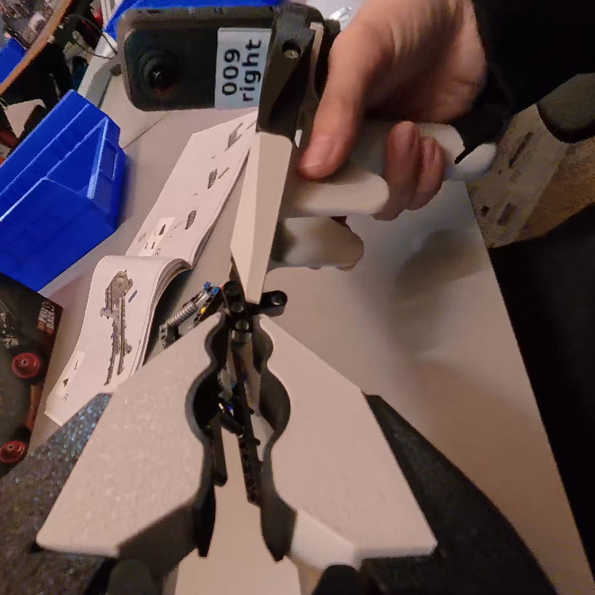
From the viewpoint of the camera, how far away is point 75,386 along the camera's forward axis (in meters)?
0.37

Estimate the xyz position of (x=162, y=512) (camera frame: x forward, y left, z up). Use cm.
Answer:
(6.0, 2.3, -3.7)

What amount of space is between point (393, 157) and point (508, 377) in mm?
115

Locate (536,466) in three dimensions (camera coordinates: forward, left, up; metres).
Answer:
(0.174, -0.098, -0.072)

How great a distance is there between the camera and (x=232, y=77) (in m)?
0.24

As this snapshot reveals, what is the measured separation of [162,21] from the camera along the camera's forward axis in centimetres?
21.6

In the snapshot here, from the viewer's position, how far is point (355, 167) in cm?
18.6

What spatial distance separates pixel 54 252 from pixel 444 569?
57.5cm

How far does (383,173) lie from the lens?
0.686ft

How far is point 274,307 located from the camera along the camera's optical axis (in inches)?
5.98

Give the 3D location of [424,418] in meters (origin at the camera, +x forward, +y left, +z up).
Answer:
(0.205, -0.062, -0.063)

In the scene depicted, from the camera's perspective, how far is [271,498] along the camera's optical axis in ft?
0.23

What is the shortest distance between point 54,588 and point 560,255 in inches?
12.99

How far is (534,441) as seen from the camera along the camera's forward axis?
0.18 m

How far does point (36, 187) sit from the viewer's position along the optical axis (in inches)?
17.02
